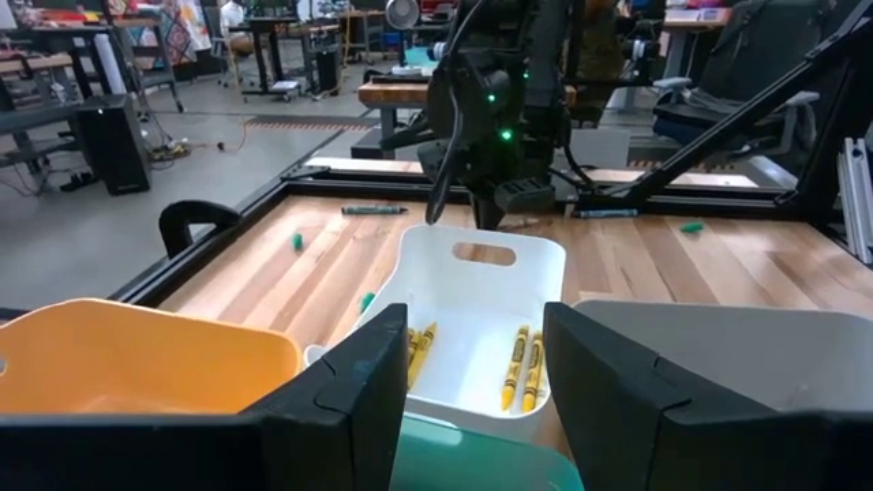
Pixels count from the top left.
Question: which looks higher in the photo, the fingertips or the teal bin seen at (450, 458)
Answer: the fingertips

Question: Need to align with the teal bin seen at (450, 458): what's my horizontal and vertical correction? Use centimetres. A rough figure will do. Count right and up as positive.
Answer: +0, -13

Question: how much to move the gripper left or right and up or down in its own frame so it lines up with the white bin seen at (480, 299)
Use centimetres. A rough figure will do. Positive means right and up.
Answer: +3, -13

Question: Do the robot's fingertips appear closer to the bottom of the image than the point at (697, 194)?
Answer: yep

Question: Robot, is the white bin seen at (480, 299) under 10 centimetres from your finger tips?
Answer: nope

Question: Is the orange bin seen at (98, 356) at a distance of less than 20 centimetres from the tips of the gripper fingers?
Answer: nope

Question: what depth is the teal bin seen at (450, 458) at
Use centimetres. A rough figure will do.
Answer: 24

